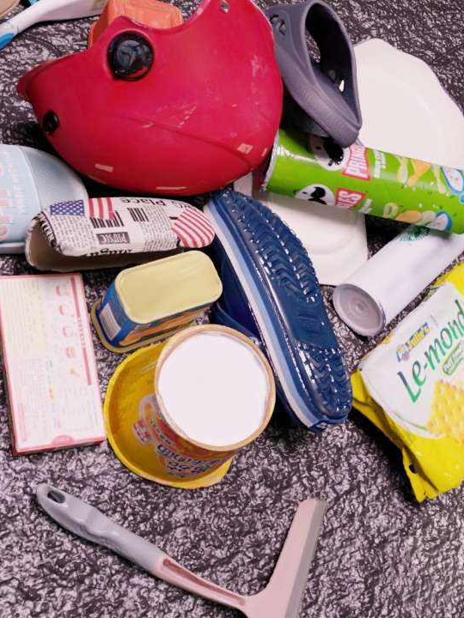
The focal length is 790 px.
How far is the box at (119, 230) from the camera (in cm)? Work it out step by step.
Opposite edges: (25, 243), (211, 224)
Actual span ≈ 16.8 cm
Apparent span = √((211 − 25)² + (243 − 224)²) = 187 px
Depth = focal length × actual span ÷ apparent span = 790 × 16.8 ÷ 187 = 71.0 cm
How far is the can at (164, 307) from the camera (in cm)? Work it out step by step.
Opposite edges: (92, 324), (219, 277)
Actual span ≈ 12.5 cm
Apparent span = √((219 − 92)² + (324 − 277)²) = 135 px
Depth = focal length × actual span ÷ apparent span = 790 × 12.5 ÷ 135 = 73.1 cm
